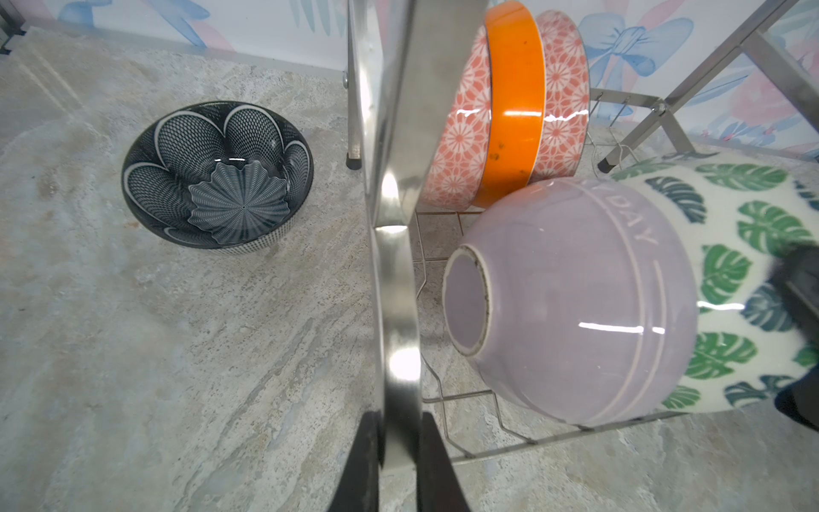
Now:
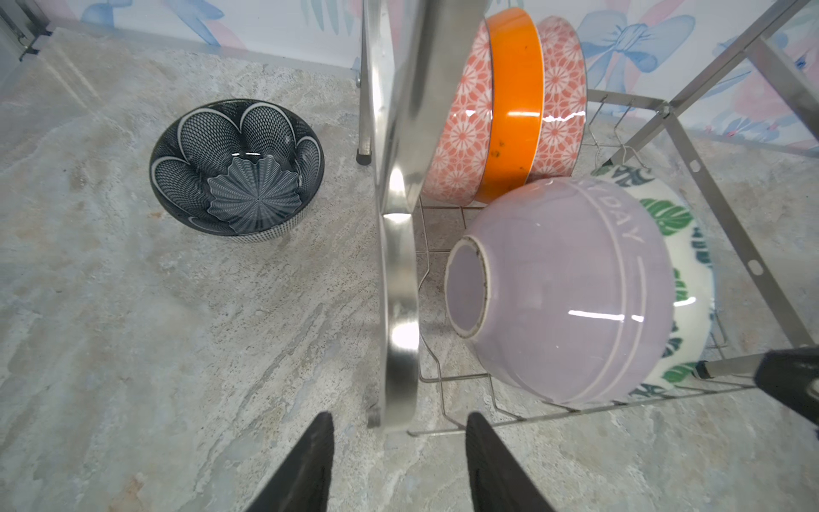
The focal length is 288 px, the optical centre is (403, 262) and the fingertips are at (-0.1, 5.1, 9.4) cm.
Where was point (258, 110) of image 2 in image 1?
[243, 113]
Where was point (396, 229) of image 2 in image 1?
[391, 244]
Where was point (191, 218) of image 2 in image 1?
[167, 229]
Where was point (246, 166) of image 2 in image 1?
[231, 172]
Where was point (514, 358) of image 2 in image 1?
[521, 376]
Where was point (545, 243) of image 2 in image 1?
[551, 250]
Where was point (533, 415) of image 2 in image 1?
[540, 436]
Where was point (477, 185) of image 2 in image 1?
[475, 190]
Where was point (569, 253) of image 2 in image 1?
[577, 259]
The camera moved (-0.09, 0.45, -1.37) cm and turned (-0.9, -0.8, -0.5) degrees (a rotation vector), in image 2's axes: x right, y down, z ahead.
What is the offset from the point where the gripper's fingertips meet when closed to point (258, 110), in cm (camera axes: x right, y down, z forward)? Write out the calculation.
In image 1: (243, 113)
Lens distortion: small
With the camera's turn undone = (243, 113) rotated by (0.9, 0.8, 0.5) degrees = (248, 107)
Disparity in x = 248 - 258 = -10 px
Pixels from centre = 248 - 403 = -155 px
Depth = (focal length * move right - pixels from centre * move ahead) / disparity = (288 * (-0.09) - (-155) * (-1.37)) / (-10) = (-25.92 - 212.35) / (-10) = -238.27 / (-10) = 23.8 cm
Right of the camera ~ -12.0 cm
Down from the camera ~ -11.8 cm
Offset = (right, down, depth) - fingertips = (-12.0, -11.8, 23.8) - (-0.1, 5.1, 9.4) = (-11.9, -16.9, 14.4) cm
Would closing now pinch that exact spot? no
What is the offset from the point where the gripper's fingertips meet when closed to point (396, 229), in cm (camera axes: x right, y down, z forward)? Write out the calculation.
In image 1: (391, 244)
Lens distortion: small, but non-square pixels can throw off triangulation
Depth by eye ~ 9.9 cm
Right of the camera = (x - centre x) * depth / focal length = (396 - 403) * 9.9 / 288 = -0.2 cm
Down from the camera = (y - centre y) * depth / focal length = (229 - 262) * 9.9 / 288 = -1.1 cm
Offset = (right, down, depth) - fingertips = (-0.2, -1.1, 9.9) - (-0.1, 5.1, 9.4) = (-0.1, -6.2, 0.5) cm
Would closing now pinch that exact spot? no
